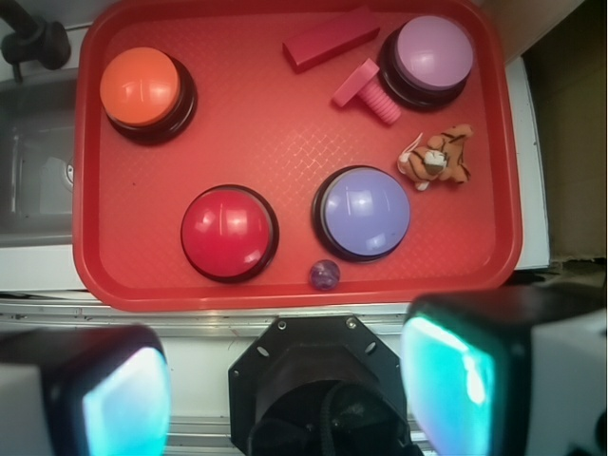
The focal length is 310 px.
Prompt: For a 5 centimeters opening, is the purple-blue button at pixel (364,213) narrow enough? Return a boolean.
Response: False

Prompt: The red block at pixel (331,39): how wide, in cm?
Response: The width across the red block at pixel (331,39) works out to 3.3 centimeters.

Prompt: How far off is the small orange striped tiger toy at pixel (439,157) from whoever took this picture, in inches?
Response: In this image, the depth of the small orange striped tiger toy at pixel (439,157) is roughly 10.3 inches.

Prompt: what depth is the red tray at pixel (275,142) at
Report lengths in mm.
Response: Relative to the camera, the red tray at pixel (275,142) sits at a depth of 297 millimeters.

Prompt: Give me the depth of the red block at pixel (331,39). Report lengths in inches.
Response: The distance between the lens and the red block at pixel (331,39) is 11.4 inches.

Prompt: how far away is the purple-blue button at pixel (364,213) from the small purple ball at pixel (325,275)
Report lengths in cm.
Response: The distance from the small purple ball at pixel (325,275) to the purple-blue button at pixel (364,213) is 6.3 centimeters.

